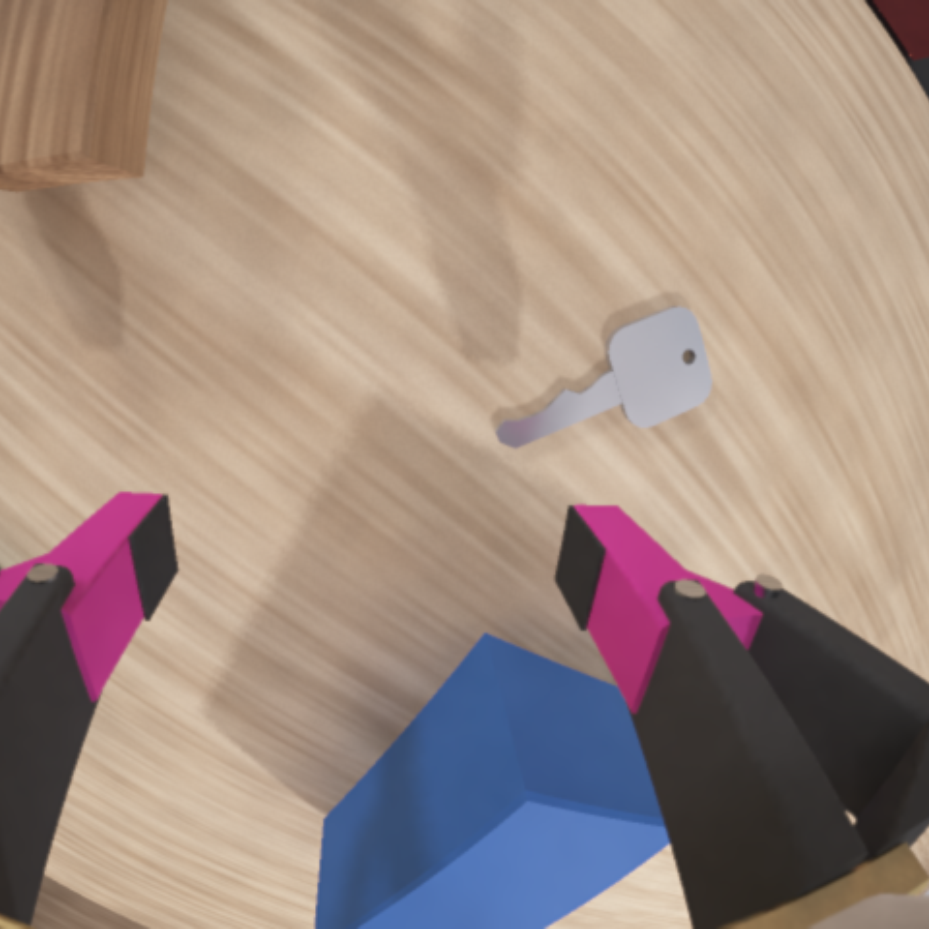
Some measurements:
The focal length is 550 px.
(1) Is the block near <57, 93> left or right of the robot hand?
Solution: Left.
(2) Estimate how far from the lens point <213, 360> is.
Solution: 12.2 centimetres.
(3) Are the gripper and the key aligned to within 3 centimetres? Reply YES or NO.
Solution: NO.
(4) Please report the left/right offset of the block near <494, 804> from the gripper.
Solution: 2.6 centimetres right.
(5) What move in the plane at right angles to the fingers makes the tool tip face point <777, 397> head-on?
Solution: 11.2 centimetres right, then 2.2 centimetres up.
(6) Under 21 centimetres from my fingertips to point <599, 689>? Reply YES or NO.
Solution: YES.
